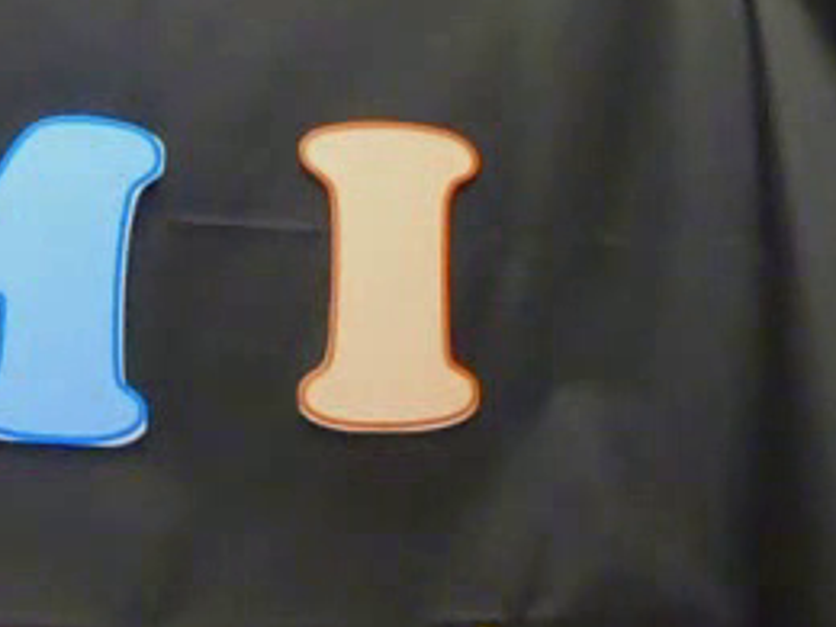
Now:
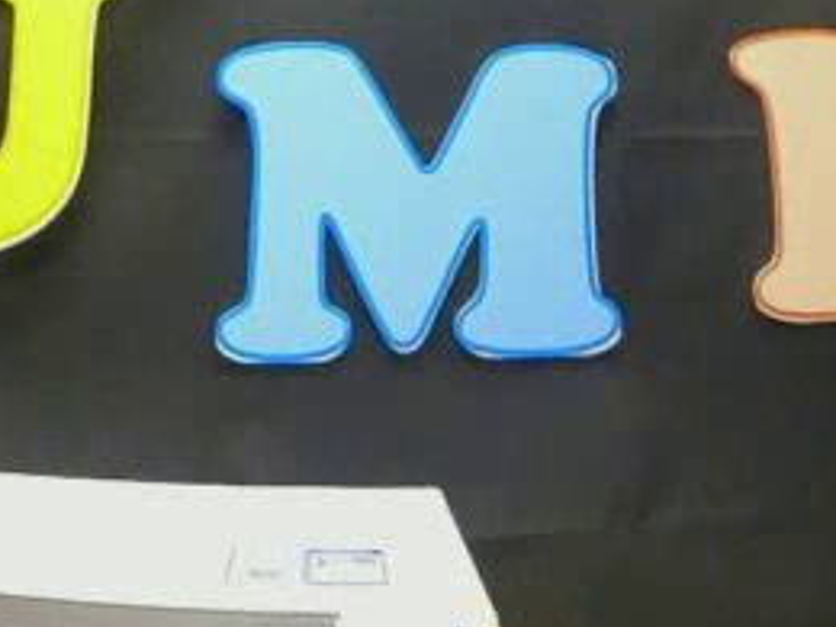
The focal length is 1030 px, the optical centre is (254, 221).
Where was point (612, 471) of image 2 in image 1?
[130, 567]
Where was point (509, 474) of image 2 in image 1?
[15, 560]
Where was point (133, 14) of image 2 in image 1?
out of view
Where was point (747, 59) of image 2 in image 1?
[320, 149]
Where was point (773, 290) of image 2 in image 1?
[319, 395]
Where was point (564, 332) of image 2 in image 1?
[83, 420]
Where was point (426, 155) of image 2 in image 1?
out of view
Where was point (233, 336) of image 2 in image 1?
out of view
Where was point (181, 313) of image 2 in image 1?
out of view
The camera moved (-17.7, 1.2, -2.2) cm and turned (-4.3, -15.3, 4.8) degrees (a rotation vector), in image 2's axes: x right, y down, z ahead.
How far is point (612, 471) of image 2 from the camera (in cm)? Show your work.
Match in image 1: (130, 567)
Lens distortion: too large to triangulate
Estimated depth ≈ 80.7 cm
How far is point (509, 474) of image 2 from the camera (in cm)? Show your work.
Match in image 1: (15, 560)
Lens distortion: too large to triangulate
Estimated depth ≈ 81.5 cm
